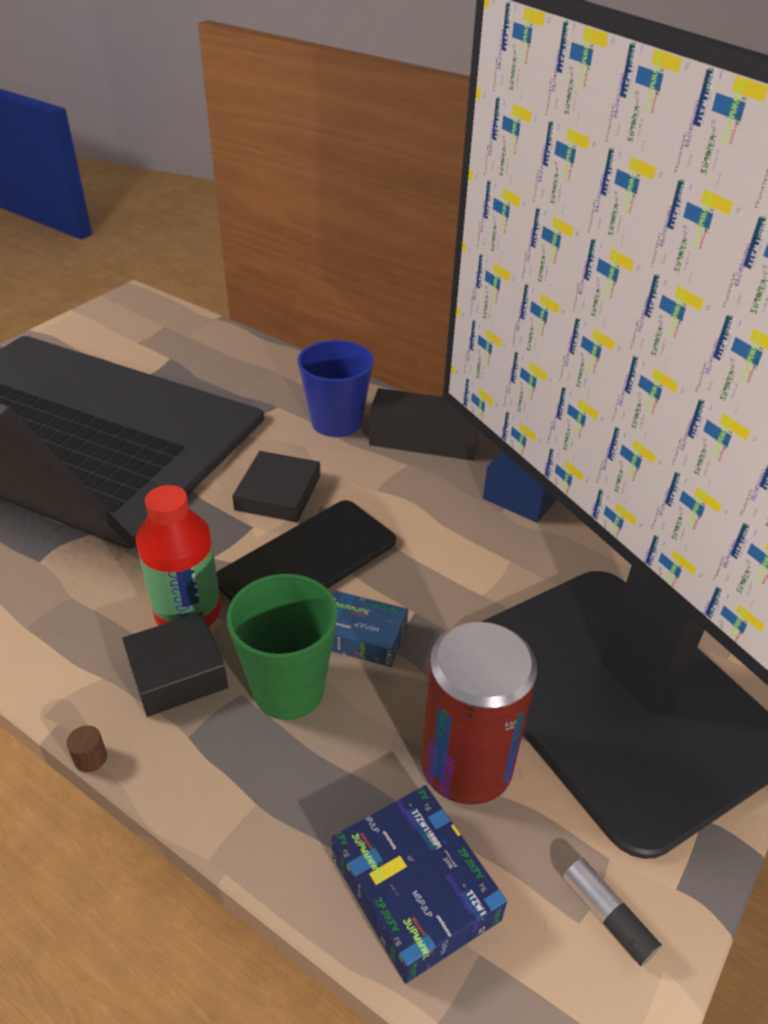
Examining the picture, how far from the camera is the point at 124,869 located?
1.172 m

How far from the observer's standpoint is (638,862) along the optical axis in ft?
1.808

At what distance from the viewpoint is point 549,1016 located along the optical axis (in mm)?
482

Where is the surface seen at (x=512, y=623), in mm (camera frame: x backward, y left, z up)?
(-688, -105, -91)

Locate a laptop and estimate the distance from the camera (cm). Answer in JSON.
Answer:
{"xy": [104, 437], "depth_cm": 85.6}

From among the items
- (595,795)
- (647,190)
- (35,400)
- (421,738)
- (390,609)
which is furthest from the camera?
(35,400)

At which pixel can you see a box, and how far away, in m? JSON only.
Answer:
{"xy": [277, 486], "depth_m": 0.794}

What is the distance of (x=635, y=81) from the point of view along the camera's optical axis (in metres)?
0.438

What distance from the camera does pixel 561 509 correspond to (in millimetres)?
810

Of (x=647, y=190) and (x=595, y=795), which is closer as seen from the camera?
(x=647, y=190)

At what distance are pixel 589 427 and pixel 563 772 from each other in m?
0.240

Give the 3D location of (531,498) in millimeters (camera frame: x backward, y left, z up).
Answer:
(-781, -137, 13)

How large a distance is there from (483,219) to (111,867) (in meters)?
1.018

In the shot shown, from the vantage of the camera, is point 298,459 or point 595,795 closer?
point 595,795

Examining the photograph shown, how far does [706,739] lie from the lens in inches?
24.04

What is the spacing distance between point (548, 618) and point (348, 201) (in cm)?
65.2

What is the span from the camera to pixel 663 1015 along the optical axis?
1.587ft

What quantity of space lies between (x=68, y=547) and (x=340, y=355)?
13.27 inches

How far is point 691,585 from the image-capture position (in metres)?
0.528
